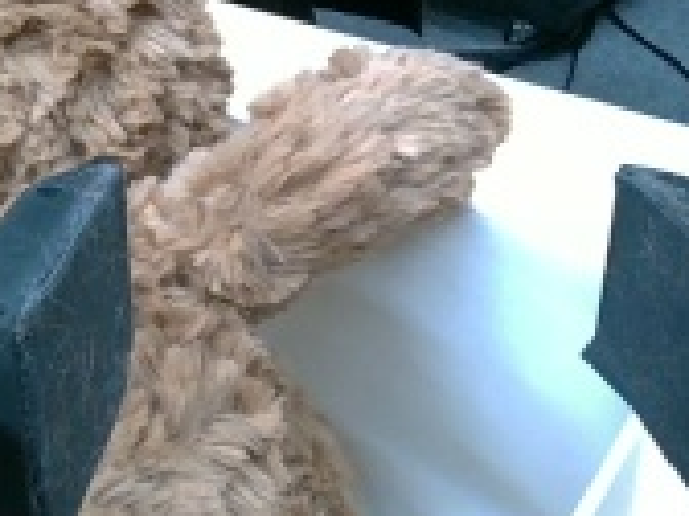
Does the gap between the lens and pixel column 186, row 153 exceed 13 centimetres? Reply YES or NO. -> YES
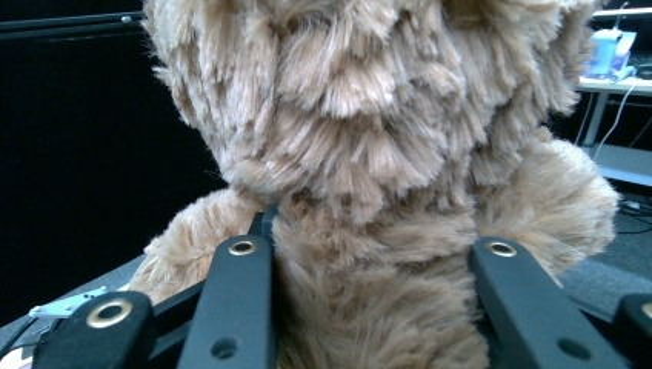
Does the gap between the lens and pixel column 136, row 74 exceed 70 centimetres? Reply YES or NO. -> YES
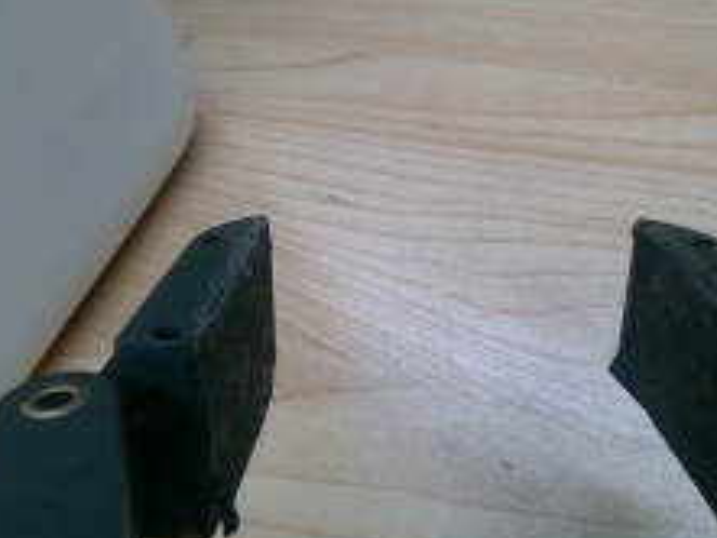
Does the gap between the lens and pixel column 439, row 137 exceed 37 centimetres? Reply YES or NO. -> NO
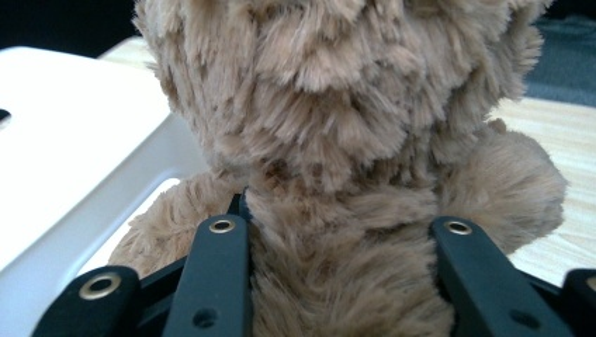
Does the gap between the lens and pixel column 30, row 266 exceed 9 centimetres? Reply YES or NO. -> YES
